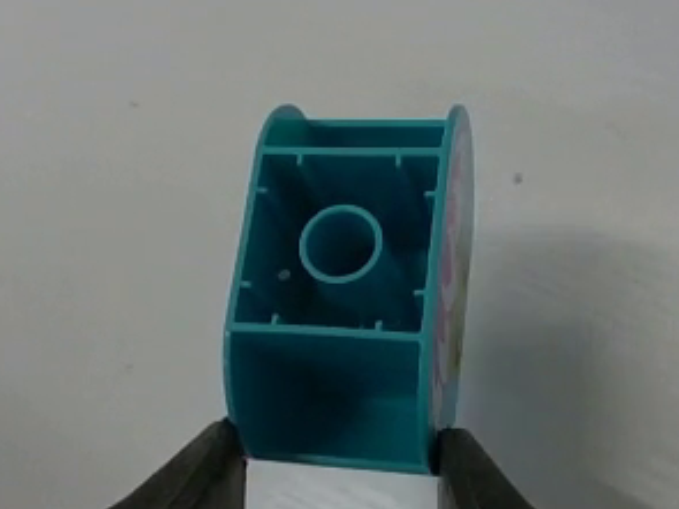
Ranking the spot at (670, 443) and the rounded cyan brick at (344, 282) by depth, the farther comes out as the spot at (670, 443).
From the viewpoint of this photo, the spot at (189, 482) is 113 millimeters away.
The spot at (544, 385) lies at a distance from the rounded cyan brick at (344, 282) of about 68 millimeters.
From the viewpoint of this photo, the spot at (544, 385) is 185 millimeters away.
The spot at (254, 49) sits 262 millimeters from the camera.
From where the picture was taken, the spot at (647, 325) is about 181 millimeters away.
